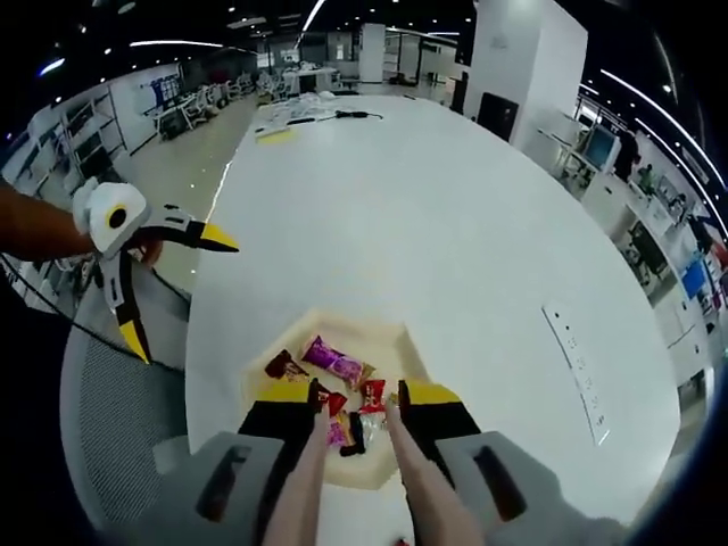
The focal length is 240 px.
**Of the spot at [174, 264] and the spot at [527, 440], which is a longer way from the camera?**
spot at [174, 264]

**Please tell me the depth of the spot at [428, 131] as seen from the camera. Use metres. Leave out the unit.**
0.818

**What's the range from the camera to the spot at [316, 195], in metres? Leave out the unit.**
0.495

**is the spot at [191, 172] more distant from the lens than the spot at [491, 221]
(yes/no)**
yes

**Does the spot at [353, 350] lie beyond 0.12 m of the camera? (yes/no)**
yes

